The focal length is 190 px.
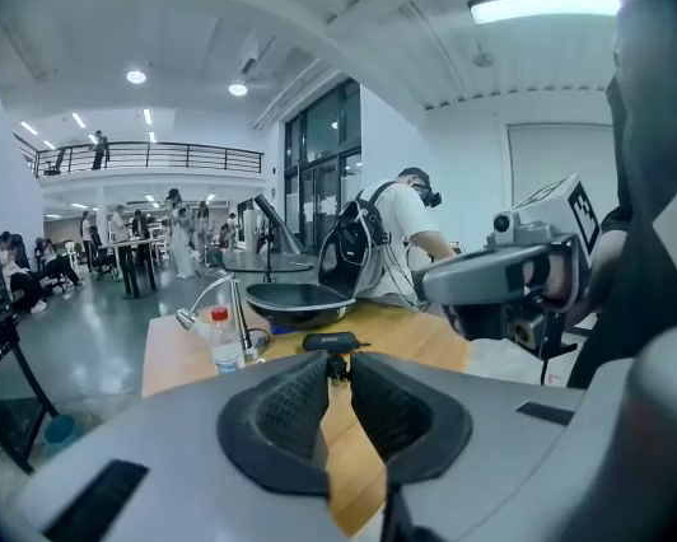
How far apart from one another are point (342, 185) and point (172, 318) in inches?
156.11

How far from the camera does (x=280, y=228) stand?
797mm

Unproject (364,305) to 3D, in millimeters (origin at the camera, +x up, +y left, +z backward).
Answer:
(-170, -126, -918)

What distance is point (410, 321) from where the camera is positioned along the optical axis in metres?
0.765

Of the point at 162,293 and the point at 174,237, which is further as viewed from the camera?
the point at 174,237

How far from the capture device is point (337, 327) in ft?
2.379

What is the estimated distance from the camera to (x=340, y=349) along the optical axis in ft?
1.848

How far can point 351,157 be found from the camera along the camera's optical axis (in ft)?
11.936

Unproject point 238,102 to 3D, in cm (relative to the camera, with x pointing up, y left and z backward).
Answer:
(503.1, 301.3, -415.5)

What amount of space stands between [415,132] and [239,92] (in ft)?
15.524

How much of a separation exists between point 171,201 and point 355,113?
390.4 centimetres

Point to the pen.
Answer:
(334, 369)

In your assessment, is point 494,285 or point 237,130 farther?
point 237,130

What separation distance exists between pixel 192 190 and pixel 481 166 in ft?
21.602

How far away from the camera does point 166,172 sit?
3.706m

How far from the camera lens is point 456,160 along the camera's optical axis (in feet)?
7.180

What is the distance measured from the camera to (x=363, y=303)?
0.944 metres

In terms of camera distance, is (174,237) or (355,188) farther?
(355,188)
